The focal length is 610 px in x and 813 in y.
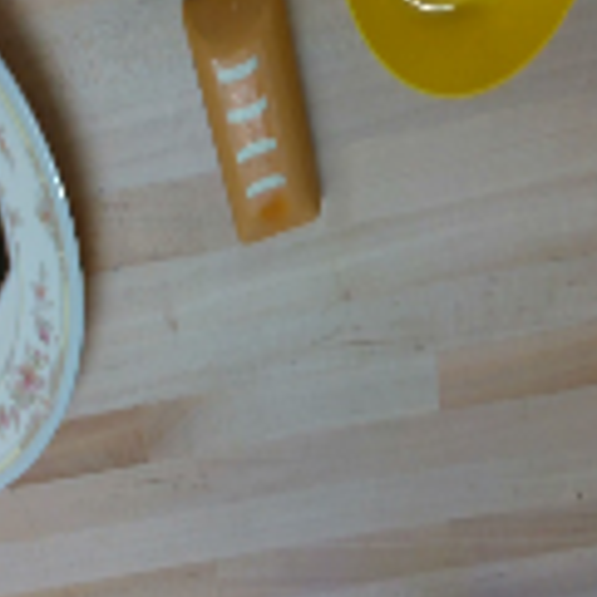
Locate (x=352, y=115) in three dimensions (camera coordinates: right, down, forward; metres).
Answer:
(0.029, -0.072, 0.320)

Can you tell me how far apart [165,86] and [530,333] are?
23.5cm

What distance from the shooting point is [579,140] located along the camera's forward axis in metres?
0.33

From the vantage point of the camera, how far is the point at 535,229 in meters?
0.34

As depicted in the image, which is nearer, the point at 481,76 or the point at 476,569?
the point at 481,76

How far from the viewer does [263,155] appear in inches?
11.95

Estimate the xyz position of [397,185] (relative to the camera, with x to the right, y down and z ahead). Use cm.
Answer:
(5.4, -4.7, 33.4)

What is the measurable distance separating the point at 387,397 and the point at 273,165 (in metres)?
0.14

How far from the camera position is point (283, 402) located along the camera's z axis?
0.38 meters

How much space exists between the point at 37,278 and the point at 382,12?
0.696ft

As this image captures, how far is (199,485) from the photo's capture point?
0.40 m

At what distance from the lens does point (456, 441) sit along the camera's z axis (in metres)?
0.39

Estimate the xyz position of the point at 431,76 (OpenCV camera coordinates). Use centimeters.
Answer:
(6.1, -7.6, 27.8)

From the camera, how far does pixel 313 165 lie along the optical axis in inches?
12.55

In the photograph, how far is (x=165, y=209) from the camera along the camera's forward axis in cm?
33.8

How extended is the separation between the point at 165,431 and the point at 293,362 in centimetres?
8.9

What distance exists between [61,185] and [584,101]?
0.901 feet

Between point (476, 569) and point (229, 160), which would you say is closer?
point (229, 160)

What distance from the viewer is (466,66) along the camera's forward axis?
0.927 feet

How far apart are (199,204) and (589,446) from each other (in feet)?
0.88
